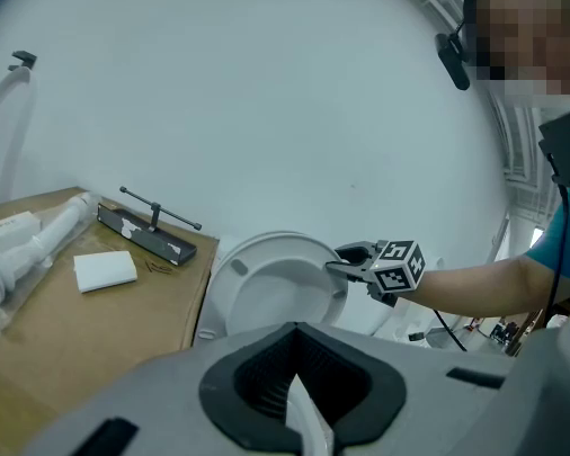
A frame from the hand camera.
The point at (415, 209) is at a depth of 766mm.
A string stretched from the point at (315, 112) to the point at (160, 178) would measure 577mm.
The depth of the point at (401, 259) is 233mm.
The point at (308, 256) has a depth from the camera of 382mm.
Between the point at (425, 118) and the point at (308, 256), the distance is 980mm.
